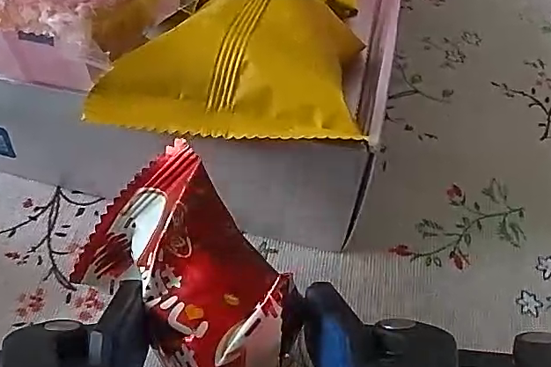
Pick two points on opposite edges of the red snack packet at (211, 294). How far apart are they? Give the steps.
Real size ≈ 2.9 cm
Endpoints: (153, 346), (260, 253)
Size in the image = √((260 - 153)² + (346 - 253)²) = 142 px
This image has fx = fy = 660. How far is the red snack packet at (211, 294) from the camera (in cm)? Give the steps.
Depth = focal length × real size / size in the image = 660 × 2.9 / 142 = 13.5 cm
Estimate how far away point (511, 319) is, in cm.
18.1
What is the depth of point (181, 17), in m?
0.210
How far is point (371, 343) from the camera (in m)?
0.095
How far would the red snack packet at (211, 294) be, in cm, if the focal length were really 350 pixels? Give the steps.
Depth = focal length × real size / size in the image = 350 × 2.9 / 142 = 7.1 cm
